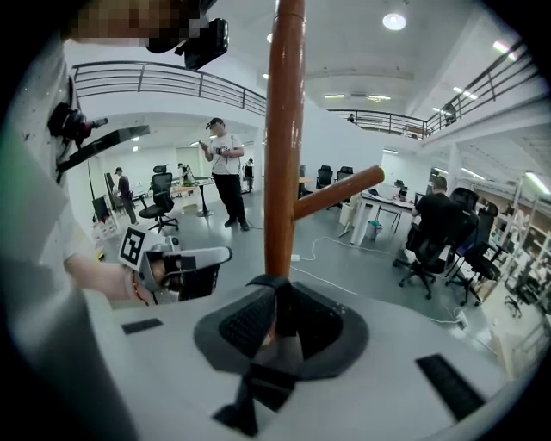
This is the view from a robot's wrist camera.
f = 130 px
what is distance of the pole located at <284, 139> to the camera It's roughly 0.11 m from the lens.
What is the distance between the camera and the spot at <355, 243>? Roughly 2.03 m.
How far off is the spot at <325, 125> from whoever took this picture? About 3.49 m.
